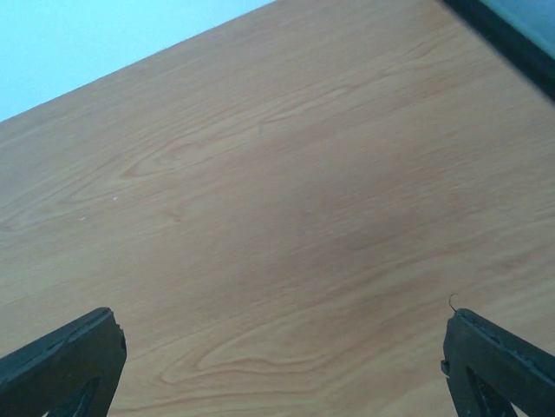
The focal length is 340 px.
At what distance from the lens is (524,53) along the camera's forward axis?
0.288 m

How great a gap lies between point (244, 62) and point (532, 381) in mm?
377

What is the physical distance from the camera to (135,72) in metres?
0.428

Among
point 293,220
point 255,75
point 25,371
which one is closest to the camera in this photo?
point 25,371

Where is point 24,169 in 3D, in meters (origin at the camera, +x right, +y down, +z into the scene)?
(-0.290, -0.044, 0.385)

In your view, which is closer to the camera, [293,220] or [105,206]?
[293,220]

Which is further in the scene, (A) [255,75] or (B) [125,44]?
(B) [125,44]

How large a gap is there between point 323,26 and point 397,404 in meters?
0.358

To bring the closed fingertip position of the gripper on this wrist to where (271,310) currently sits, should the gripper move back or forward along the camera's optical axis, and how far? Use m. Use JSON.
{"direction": "forward", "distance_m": 0.129}

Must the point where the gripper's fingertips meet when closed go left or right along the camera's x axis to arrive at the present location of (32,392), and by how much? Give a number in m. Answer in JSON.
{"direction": "left", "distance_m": 0.046}

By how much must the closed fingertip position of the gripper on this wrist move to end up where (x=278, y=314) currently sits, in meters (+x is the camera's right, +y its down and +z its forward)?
(-0.001, 0.036, 0.126)

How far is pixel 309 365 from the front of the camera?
201 mm

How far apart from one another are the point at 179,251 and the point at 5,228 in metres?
0.212

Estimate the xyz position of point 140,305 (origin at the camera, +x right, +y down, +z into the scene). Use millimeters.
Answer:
(-102, 73, 253)

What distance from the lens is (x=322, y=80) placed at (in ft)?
1.069

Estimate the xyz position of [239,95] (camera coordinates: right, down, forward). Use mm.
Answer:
(-39, -114, 347)

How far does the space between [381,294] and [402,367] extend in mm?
42

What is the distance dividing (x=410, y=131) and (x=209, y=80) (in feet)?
0.741

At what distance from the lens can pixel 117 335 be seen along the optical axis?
0.090m

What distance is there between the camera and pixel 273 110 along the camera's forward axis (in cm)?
32.2

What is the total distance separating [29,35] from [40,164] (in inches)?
5.94

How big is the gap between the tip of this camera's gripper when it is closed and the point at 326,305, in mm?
127

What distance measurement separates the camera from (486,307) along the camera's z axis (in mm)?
191

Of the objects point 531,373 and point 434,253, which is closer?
point 531,373

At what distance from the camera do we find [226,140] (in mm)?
319

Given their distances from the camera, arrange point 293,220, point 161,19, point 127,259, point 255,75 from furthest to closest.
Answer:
point 161,19, point 255,75, point 127,259, point 293,220

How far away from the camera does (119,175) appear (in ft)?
1.097
